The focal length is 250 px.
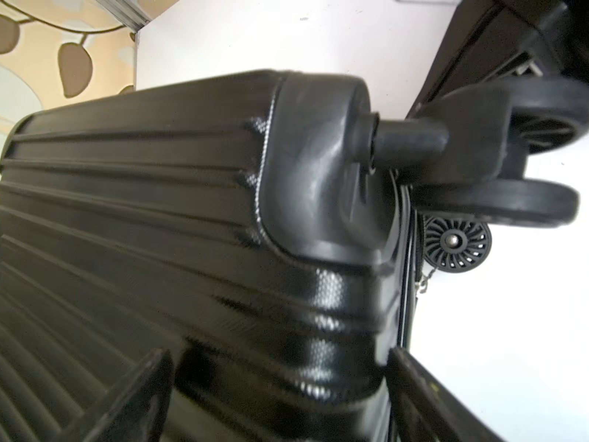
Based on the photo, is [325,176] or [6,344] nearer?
[325,176]

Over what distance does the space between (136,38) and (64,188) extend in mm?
549

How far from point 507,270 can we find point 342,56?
0.926 ft

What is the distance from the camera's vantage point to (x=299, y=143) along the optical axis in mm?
82

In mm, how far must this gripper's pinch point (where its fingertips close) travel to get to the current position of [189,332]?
37

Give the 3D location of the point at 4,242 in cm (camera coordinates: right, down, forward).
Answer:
(-23.4, 1.6, 18.3)

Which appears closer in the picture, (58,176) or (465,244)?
(58,176)

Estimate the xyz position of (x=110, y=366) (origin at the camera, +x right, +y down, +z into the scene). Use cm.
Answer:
(-9.2, 6.8, 11.7)

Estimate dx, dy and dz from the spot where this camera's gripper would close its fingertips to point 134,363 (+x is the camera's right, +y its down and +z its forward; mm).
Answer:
(-68, 11, 14)

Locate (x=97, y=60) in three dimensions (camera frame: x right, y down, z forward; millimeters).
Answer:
(-380, -289, 448)

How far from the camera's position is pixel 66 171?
0.142 m

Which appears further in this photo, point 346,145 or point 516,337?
point 516,337

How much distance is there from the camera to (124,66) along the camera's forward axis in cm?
49.2

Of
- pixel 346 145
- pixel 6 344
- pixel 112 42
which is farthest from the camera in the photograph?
pixel 112 42

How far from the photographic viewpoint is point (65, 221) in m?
0.140

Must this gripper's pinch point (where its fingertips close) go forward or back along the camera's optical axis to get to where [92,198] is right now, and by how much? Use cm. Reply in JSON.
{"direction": "forward", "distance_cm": 3.2}

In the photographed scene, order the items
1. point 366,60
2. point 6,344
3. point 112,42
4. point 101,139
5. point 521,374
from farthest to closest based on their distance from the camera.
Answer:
point 112,42 > point 366,60 > point 521,374 > point 6,344 > point 101,139

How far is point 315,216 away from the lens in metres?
0.082

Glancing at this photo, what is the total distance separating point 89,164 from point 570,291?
360 mm

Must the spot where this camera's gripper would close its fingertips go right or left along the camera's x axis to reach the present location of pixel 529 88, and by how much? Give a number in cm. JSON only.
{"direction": "right", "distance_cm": 8.2}

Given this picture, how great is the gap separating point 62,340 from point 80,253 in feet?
0.172

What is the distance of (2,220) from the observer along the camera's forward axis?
18.8cm

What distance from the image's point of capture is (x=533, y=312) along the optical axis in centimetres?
22.4

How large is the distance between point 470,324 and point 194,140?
0.275m

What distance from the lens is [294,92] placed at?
0.275ft

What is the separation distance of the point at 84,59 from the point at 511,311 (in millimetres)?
709

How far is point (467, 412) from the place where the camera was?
0.067 m
